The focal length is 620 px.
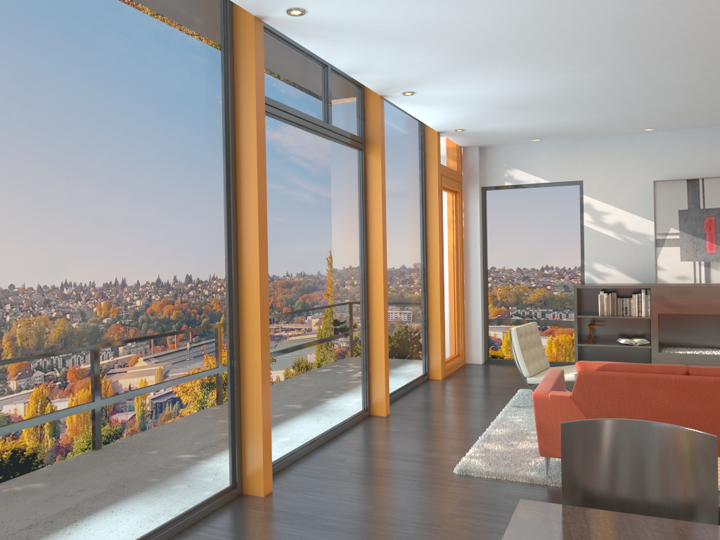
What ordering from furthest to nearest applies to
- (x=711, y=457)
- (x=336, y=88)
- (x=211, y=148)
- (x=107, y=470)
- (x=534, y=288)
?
(x=534, y=288) > (x=336, y=88) > (x=211, y=148) > (x=107, y=470) > (x=711, y=457)

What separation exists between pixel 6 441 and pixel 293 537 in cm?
161

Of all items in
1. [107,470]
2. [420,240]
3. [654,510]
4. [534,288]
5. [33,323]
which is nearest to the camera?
[654,510]

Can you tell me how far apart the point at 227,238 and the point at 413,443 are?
2407mm

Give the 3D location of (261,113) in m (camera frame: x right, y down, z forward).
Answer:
(-0.65, -1.00, 4.12)

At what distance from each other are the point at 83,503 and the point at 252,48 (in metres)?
2.85

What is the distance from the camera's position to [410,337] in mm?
7418

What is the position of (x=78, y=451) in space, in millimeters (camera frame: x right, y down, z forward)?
(-1339, 890, 2965)

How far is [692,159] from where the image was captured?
8.02 meters

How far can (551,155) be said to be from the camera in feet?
28.6

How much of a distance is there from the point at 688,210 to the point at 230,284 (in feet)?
20.7

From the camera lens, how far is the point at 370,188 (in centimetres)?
614

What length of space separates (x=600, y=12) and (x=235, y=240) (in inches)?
112

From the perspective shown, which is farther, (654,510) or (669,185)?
(669,185)

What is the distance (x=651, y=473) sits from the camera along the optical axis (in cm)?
213

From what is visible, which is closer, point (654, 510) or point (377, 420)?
point (654, 510)

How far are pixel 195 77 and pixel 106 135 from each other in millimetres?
865

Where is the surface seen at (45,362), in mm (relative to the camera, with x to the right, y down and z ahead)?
(-1416, 441, 2806)

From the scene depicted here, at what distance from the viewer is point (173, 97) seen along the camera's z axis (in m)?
3.62

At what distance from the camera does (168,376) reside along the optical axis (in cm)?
355

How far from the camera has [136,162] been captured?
3.34m

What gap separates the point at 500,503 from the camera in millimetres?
3903

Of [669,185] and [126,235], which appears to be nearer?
[126,235]
